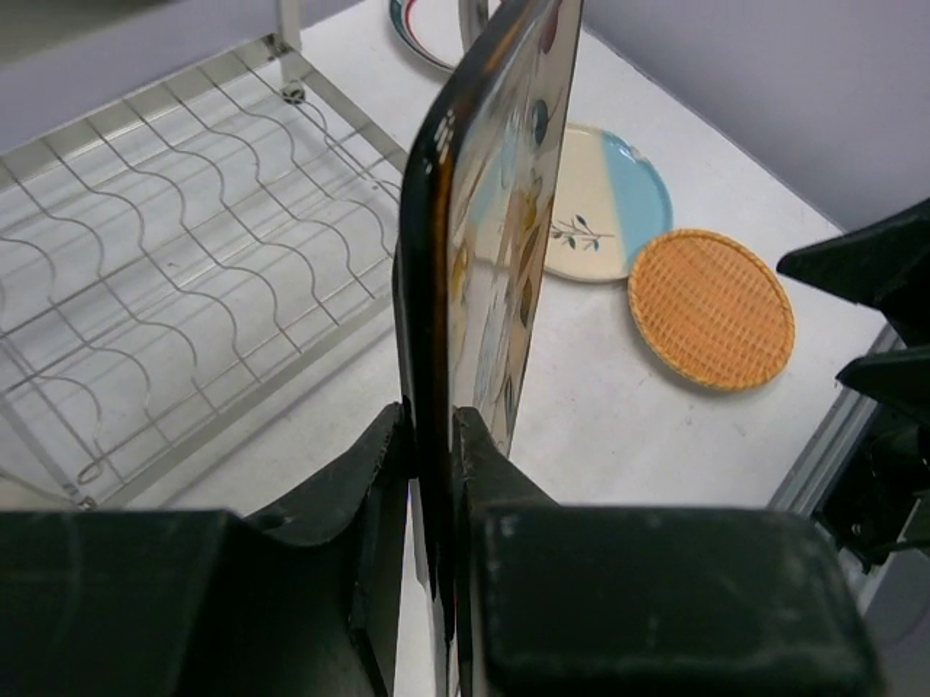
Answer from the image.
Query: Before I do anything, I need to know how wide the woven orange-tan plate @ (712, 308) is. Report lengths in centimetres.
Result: 17.7
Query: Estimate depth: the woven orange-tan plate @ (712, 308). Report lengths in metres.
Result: 0.580
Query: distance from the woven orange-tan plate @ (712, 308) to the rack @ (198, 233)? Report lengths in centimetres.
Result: 50.7
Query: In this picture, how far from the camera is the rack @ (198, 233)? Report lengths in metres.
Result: 0.522
